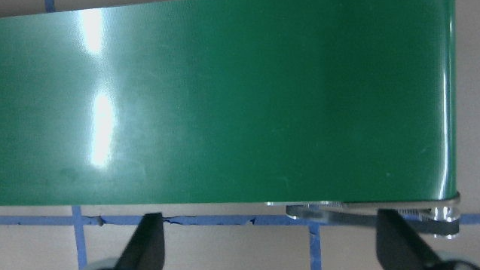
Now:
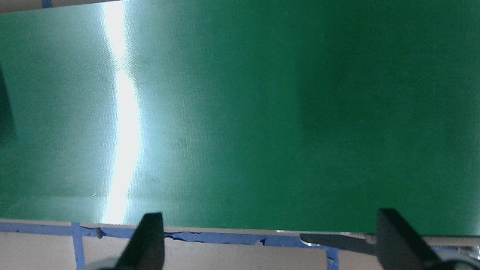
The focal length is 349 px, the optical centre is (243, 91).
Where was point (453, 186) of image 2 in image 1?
[413, 159]
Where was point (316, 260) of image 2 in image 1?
[300, 236]
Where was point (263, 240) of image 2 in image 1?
[252, 220]
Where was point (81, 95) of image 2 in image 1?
[90, 89]
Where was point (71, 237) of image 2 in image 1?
[72, 227]
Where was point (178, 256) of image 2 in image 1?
[175, 239]
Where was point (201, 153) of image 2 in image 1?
[200, 138]
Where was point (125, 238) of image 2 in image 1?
[124, 225]
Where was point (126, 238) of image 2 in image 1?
[126, 227]
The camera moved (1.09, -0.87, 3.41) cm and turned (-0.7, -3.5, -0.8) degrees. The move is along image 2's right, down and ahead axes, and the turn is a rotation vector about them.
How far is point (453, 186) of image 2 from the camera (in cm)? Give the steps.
Match in image 1: (413, 159)
Lens distortion: small
With the camera's turn undone = (413, 159) rotated by (0.7, 3.5, 0.8) degrees = (439, 159)
Disparity in y = 159 − 186 = -27 px
Pixels from centre = 159 − 91 = 68 px
Depth = (focal length × move down − pixels from centre × move ahead) ÷ disparity = (349 × (-0.87) − 68 × 3.41) ÷ (-27) = (-303.63 − 231.88) ÷ (-27) = -535.51 ÷ (-27) = 19.8 cm
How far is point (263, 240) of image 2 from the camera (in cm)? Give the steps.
Match in image 1: (252, 220)
Lens distortion: small
With the camera's turn undone = (252, 220) rotated by (0.7, 3.5, 0.8) degrees = (272, 216)
Disparity in y = 216 − 240 = -24 px
Pixels from centre = 216 − 91 = 125 px
Depth = (focal length × move down − pixels from centre × move ahead) ÷ disparity = (349 × (-0.87) − 125 × 3.41) ÷ (-24) = (-303.63 − 426.25) ÷ (-24) = -729.88 ÷ (-24) = 30.4 cm
